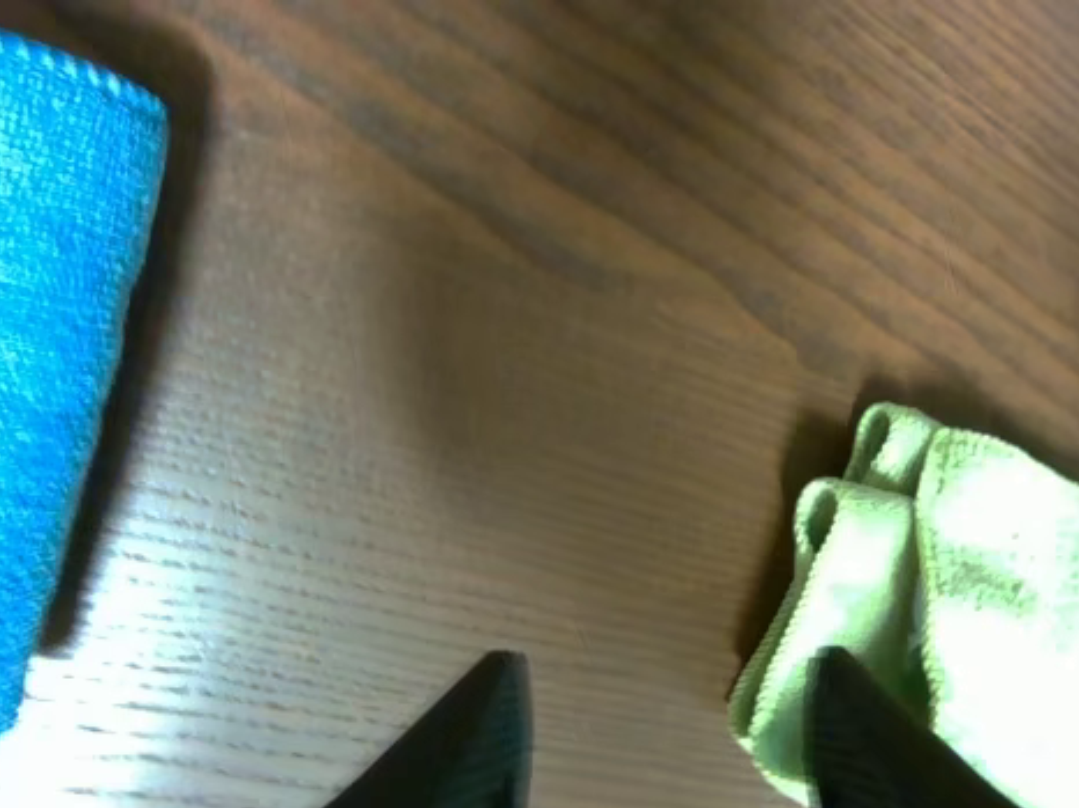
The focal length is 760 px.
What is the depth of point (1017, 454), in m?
0.211
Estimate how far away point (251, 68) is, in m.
0.154
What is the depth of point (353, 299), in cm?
16.8
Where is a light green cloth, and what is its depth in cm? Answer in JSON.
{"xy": [1001, 591], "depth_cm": 20.5}
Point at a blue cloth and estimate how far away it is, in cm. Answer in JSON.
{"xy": [33, 128], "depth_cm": 11.4}
